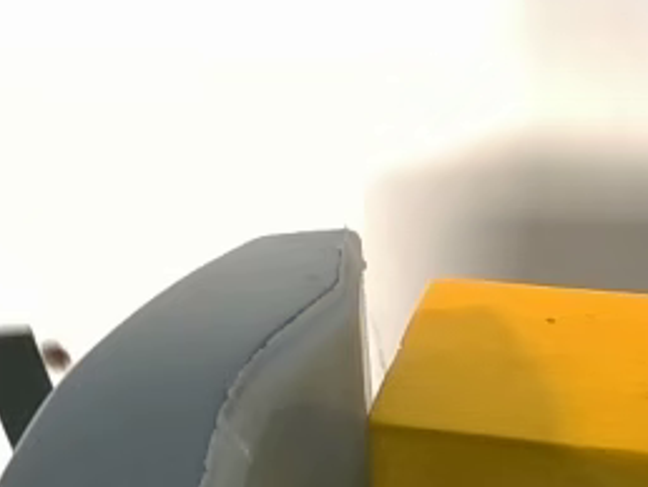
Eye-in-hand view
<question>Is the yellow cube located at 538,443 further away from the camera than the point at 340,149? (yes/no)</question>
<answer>no</answer>
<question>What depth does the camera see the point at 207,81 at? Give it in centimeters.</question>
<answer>Roughly 22.3 cm.</answer>
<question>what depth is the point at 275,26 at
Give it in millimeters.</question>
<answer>Somewhere near 215 mm.</answer>
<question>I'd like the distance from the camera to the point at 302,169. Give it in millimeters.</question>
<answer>The camera is 227 mm from the point at 302,169.</answer>
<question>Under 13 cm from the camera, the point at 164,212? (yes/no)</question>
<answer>no</answer>
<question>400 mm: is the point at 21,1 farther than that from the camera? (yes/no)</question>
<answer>no</answer>
